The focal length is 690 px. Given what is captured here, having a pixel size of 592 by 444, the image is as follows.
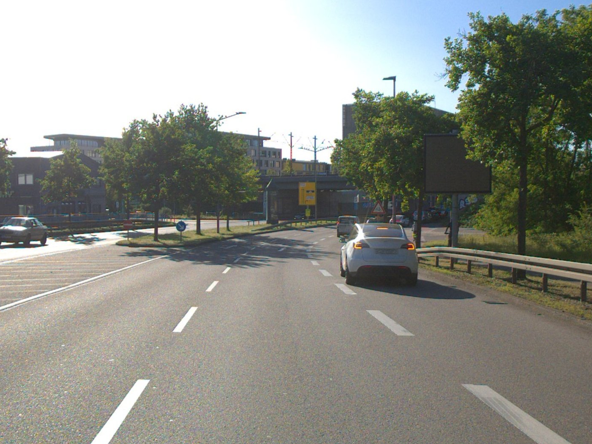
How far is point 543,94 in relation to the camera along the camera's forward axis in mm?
15436

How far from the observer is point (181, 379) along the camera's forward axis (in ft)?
22.5

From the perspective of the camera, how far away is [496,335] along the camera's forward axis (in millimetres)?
10254

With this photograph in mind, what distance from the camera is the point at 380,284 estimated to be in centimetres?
1902

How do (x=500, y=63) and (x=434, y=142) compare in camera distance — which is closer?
(x=500, y=63)

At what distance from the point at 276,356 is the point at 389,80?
2841cm

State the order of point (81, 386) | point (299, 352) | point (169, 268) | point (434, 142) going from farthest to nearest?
point (434, 142), point (169, 268), point (299, 352), point (81, 386)

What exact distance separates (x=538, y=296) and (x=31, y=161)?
215 feet

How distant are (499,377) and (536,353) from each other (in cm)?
172

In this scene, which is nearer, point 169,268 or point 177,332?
point 177,332

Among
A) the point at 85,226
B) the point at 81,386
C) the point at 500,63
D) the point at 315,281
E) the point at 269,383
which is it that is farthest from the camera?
the point at 85,226

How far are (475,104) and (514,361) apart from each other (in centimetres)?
1004

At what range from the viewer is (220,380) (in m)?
6.88

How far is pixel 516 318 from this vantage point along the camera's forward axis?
485 inches

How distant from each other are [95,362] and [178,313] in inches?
166

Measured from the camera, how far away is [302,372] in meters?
7.35

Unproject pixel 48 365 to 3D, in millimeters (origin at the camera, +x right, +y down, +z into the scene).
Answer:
(-2692, 1490, 7370)

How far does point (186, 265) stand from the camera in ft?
82.3

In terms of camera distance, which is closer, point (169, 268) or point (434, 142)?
point (169, 268)

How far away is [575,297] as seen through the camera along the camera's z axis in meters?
14.3

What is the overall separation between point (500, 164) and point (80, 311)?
38.4 feet

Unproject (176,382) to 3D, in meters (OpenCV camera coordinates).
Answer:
(-1.18, 1.51, 6.73)

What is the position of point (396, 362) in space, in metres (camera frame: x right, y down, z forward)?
(1.16, 1.55, 7.99)
